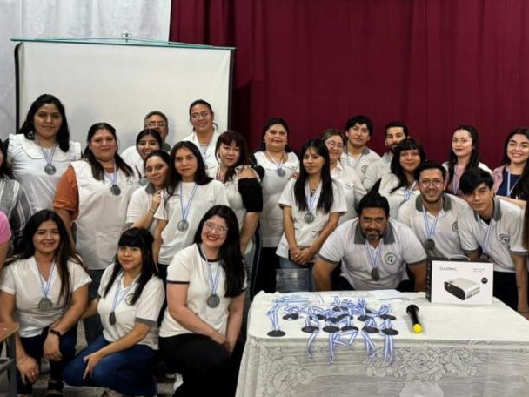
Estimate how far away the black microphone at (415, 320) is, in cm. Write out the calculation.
Opposite edges: (411, 304), (418, 333)
Actual size parallel to the image plane ≈ 11.2 cm
Apparent size = √((418 - 411)² + (333 - 304)²) = 30 px
Focal length ≈ 560 px
Distance from the camera = focal length · actual size / apparent size = 560 · 11.2 / 30 = 209.1 cm
